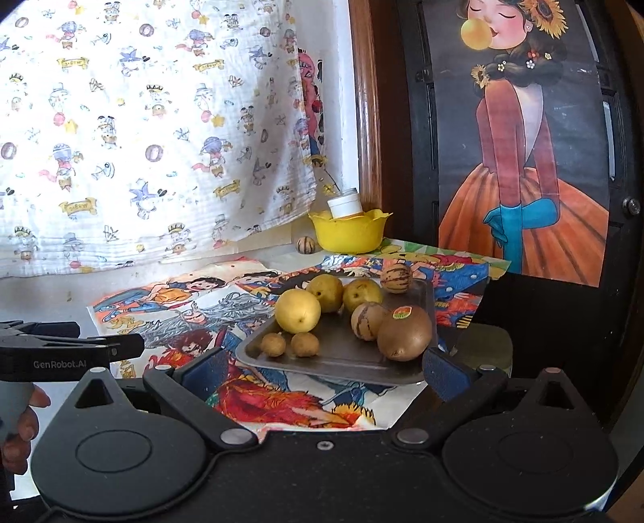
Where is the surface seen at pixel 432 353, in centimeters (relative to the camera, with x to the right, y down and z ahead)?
(4.5, 3.2, 11.9)

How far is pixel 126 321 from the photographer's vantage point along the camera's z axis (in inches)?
13.83

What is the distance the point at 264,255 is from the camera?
74.5 cm

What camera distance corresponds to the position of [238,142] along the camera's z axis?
0.570 m

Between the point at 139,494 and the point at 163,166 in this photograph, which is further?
the point at 163,166

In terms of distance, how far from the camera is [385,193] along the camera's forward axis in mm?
874

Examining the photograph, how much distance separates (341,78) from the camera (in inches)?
32.04

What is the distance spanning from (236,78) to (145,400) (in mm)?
671

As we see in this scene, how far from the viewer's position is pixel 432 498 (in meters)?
0.038

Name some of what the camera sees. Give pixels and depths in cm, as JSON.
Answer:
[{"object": "sticker", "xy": [402, 312], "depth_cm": 28.4}, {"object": "yellow lemon", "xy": [298, 311], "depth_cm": 34.4}, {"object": "striped melon-like fruit", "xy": [367, 321], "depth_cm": 32.4}, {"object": "yellow bowl", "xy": [348, 231], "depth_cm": 71.1}, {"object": "metal tray", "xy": [338, 362], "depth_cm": 29.9}, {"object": "white-capped jar", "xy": [345, 205], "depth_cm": 72.5}]

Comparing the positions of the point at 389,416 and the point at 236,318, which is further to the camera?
the point at 236,318

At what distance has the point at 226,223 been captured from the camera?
0.605 meters

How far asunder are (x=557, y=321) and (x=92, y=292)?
4.124 feet

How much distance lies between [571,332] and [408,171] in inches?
31.47

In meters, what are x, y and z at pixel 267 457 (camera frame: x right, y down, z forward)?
(-0.011, 0.035, 0.050)

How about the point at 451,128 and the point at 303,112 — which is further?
the point at 451,128

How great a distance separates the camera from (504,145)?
75.4 cm

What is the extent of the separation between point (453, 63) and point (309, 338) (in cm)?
101.3
